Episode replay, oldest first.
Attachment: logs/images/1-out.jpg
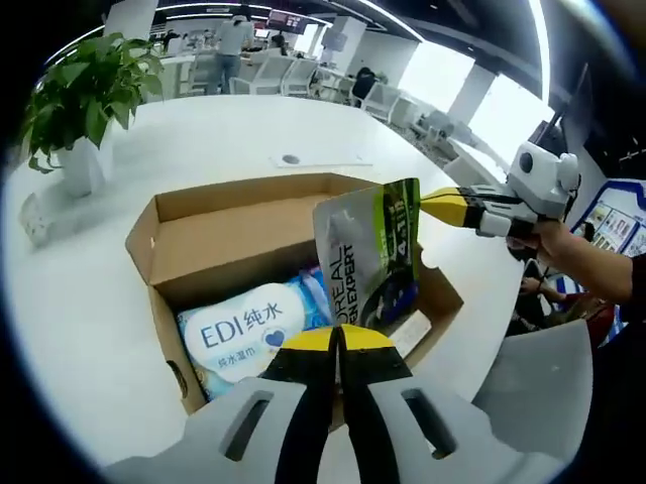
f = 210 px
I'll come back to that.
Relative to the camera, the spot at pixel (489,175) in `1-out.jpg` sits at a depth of 167.5cm.
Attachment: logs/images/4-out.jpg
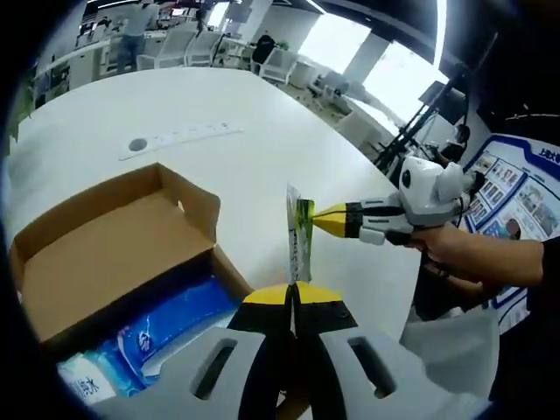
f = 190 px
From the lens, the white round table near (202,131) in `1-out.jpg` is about 44.0cm away.
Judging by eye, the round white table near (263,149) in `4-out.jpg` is 40.5cm from the camera.
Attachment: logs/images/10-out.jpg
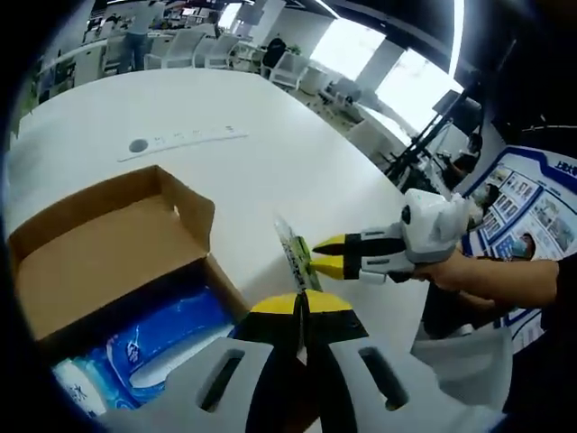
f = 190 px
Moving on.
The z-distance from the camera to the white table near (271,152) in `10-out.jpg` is 40.8cm.
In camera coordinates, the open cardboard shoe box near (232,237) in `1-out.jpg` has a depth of 20.7cm.
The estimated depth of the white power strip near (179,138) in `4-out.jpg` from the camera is 31.2cm.
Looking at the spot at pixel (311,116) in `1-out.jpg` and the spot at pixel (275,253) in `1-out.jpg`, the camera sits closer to the spot at pixel (275,253) in `1-out.jpg`.
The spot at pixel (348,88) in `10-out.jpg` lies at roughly 355.1cm from the camera.
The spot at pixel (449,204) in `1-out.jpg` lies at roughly 18.5cm from the camera.
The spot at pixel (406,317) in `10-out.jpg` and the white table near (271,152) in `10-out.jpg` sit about 44.6cm from each other.
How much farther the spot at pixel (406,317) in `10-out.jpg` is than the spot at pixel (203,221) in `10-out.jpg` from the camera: 15.4cm.
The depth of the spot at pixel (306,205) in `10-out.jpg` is 35.3cm.
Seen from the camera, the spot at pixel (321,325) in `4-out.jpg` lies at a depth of 6.5cm.
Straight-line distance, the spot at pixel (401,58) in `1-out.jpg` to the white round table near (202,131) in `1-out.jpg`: 622.8cm.
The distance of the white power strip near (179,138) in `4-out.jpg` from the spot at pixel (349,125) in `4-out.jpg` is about 219.7cm.
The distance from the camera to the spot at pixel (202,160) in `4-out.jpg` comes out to 30.5cm.
